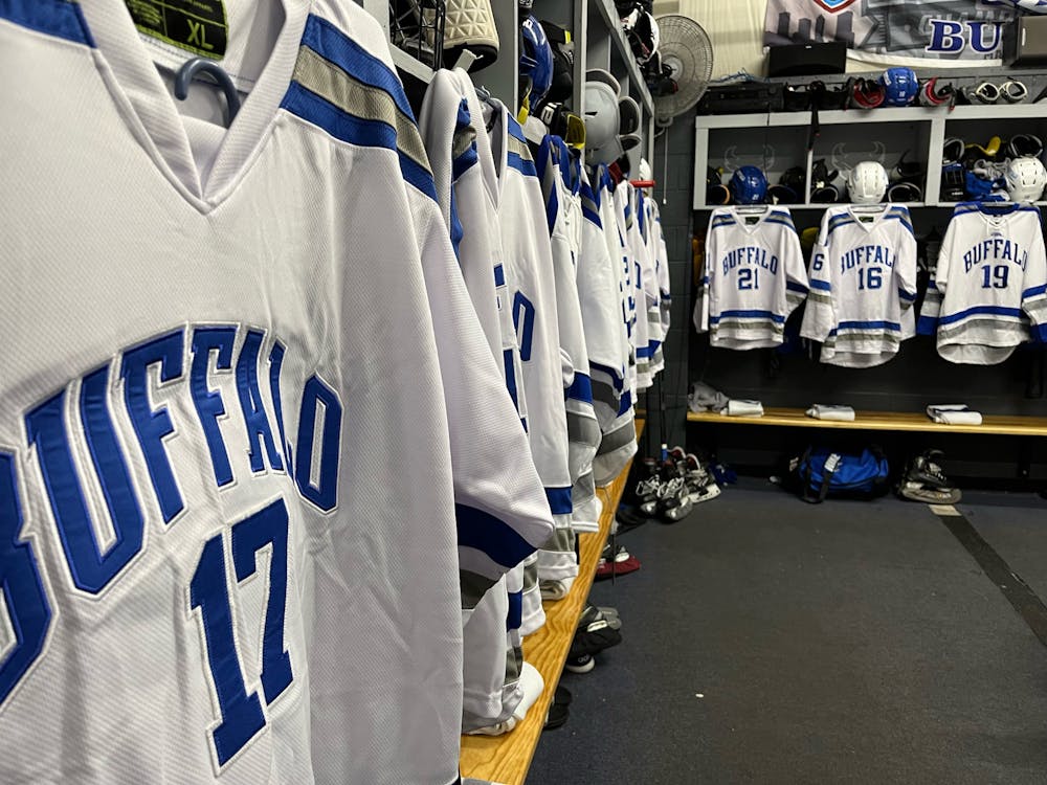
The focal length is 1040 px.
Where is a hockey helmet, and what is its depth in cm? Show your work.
Pixel: (601, 118)
Edge pixels: (598, 71), (603, 162)
Apparent span = sqrt((603 - 598)**2 + (162 - 71)**2) = 91 px
Physical span ~ 24.9 cm
Distance = focal length * physical span / apparent span = 1040 * 24.9 / 91 = 284.6 cm
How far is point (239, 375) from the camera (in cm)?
125.0
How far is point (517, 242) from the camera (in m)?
1.90
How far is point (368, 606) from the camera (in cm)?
139.3
